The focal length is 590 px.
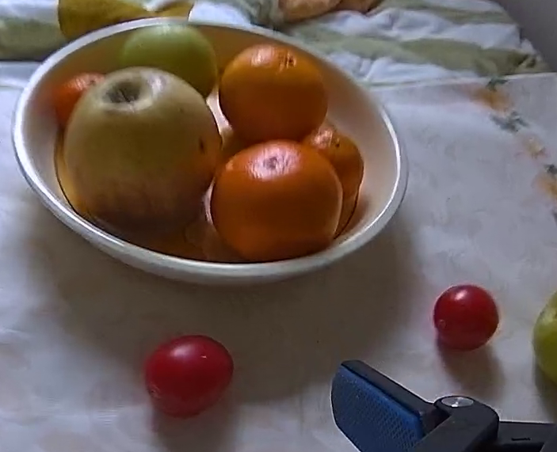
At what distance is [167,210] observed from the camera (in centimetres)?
24.2

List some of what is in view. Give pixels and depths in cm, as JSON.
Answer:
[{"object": "tomato", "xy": [189, 375], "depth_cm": 20.4}]

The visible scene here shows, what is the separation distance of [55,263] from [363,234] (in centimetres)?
13.4

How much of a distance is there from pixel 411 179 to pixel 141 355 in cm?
18.8

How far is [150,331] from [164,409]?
0.038 m

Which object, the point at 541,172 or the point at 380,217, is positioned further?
the point at 541,172

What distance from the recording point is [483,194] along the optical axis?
0.342 metres

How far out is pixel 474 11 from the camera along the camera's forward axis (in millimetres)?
929

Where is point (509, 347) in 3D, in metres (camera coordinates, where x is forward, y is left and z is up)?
(0.270, -0.115, -0.057)

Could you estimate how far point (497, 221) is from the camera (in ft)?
1.078

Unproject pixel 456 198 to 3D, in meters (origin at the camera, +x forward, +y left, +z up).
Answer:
(0.334, -0.105, 0.016)

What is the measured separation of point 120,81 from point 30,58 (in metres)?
0.477

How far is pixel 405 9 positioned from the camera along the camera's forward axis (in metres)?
0.888

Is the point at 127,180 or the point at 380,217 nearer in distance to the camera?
the point at 127,180

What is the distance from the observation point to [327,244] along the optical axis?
0.826 feet

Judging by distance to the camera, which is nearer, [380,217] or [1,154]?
[380,217]

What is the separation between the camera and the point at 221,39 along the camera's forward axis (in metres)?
0.347

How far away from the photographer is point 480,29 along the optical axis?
0.877 m
